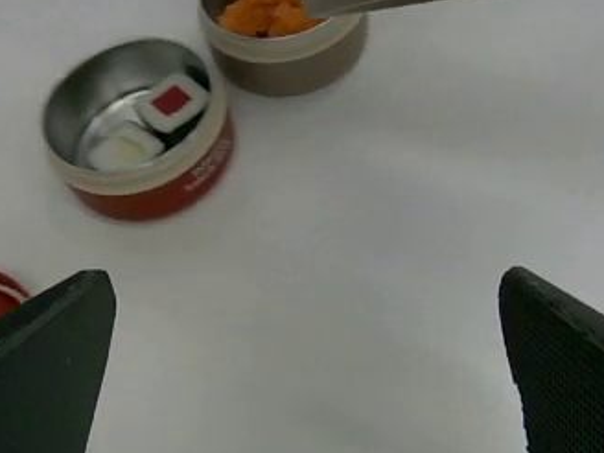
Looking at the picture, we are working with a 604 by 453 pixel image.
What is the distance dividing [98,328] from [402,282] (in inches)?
10.92

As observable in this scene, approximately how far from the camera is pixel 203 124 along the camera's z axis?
41.5 centimetres

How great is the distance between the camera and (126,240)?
0.445 m

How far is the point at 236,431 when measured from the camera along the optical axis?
0.372 metres

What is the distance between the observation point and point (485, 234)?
1.344ft

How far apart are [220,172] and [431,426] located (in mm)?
196

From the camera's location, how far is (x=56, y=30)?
0.561 meters

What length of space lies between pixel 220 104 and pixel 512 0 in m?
0.227

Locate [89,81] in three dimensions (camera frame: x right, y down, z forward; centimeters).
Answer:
(-13.9, -9.5, 46.5)

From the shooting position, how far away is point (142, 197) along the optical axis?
420mm

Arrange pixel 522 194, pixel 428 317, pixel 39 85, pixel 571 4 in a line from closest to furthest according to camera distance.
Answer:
1. pixel 428 317
2. pixel 522 194
3. pixel 571 4
4. pixel 39 85

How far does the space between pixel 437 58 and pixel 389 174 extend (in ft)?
0.331

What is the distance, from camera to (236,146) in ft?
1.545

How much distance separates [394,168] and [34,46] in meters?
0.308

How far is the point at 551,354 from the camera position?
0.389 ft

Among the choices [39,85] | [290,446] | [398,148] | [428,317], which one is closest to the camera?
[290,446]

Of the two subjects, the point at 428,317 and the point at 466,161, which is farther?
the point at 466,161

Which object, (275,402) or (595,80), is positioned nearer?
(275,402)

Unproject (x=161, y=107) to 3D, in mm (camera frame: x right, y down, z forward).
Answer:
(-90, -76, 457)

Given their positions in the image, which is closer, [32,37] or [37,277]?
[37,277]

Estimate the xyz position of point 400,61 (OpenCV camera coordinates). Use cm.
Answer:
(6.7, -11.3, 48.8)

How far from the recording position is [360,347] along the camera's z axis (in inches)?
15.20
